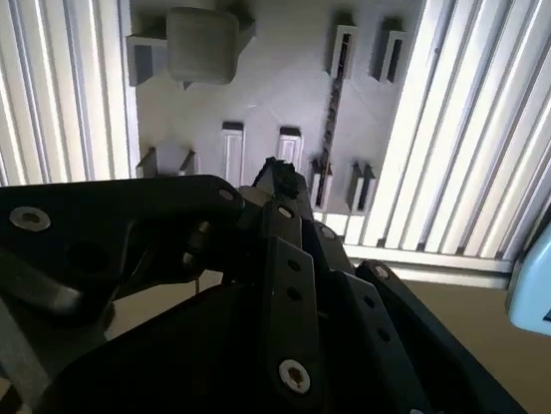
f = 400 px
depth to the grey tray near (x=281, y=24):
284 mm.
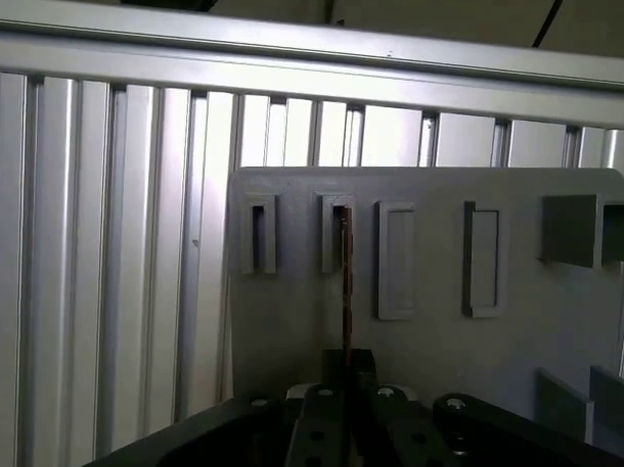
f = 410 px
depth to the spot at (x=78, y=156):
201 mm.
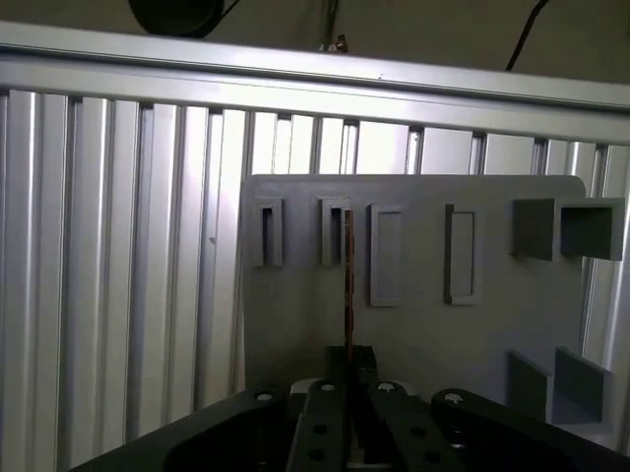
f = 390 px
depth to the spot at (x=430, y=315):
232 mm.
